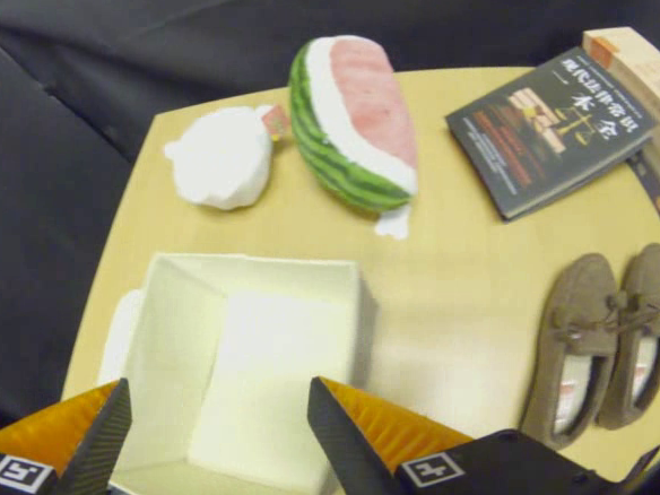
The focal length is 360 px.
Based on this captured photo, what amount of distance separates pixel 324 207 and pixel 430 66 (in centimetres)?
45.4

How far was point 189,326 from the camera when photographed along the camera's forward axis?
1.204 feet

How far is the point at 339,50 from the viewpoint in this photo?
1.376 feet

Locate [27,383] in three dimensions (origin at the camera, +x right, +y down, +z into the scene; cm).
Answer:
(-89.6, 53.5, 77.1)

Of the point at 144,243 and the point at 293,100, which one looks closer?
the point at 293,100

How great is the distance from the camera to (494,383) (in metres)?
0.343

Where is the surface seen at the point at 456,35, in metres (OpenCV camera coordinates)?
(0.283, -0.449, 0.562)

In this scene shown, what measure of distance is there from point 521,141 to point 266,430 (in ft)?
1.603

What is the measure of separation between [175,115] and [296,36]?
338mm

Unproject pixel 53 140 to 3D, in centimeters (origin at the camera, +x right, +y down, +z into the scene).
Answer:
(-69.0, -31.5, 69.4)

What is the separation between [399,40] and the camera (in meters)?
0.591

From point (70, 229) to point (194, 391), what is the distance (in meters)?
0.766

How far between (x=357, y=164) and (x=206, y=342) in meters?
0.289

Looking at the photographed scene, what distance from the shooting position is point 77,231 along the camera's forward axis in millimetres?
848

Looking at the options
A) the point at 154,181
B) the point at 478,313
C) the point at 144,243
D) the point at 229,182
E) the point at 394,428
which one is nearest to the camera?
the point at 394,428

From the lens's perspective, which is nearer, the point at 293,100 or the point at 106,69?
the point at 293,100

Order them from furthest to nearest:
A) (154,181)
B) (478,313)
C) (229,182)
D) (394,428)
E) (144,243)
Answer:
(154,181) > (144,243) > (229,182) > (478,313) > (394,428)

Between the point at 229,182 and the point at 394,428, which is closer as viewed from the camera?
the point at 394,428

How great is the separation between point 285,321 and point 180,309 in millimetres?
125

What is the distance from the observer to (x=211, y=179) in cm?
44.6

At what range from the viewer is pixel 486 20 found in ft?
1.685

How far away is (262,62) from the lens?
0.657 meters

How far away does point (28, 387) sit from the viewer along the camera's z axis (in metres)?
0.774
